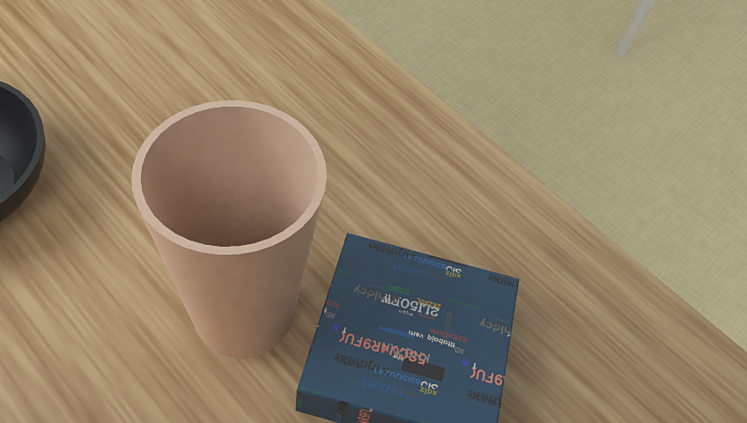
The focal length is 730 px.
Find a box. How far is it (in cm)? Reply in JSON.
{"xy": [409, 339], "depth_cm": 31.6}
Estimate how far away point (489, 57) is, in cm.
163.5
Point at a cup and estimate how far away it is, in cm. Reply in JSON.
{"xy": [232, 202], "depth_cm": 31.2}
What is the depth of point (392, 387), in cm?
30.4
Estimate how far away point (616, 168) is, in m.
1.49
